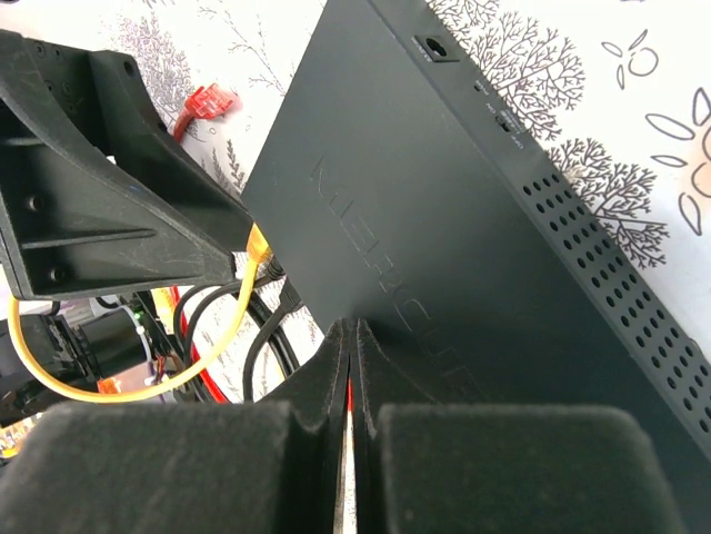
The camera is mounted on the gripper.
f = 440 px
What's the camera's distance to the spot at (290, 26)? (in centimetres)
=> Approx. 16.4 cm.
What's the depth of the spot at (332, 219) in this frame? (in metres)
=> Approx. 0.143 m.
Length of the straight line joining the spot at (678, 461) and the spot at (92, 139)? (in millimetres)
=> Approx. 249 mm.
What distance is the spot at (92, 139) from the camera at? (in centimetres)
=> Approx. 20.8 cm.
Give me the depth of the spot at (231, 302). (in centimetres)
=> Approx. 28.7 cm.
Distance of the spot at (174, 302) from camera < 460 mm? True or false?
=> True.
